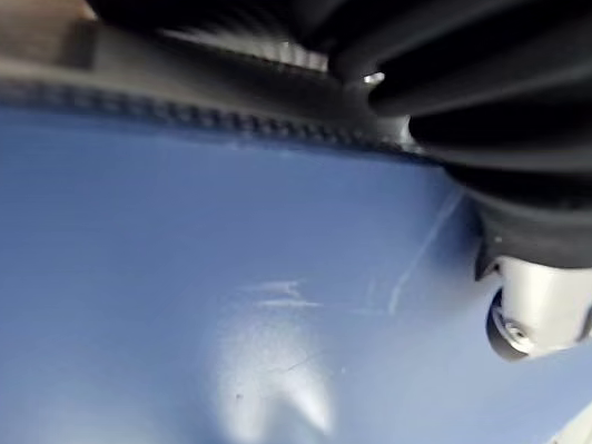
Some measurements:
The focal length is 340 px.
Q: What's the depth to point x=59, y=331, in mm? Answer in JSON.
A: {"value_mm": 77}
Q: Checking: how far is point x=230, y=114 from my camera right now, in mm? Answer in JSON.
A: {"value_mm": 77}
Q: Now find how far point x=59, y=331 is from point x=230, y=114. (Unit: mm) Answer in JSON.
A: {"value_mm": 63}
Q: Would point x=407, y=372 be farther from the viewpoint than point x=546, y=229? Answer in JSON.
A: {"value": true}
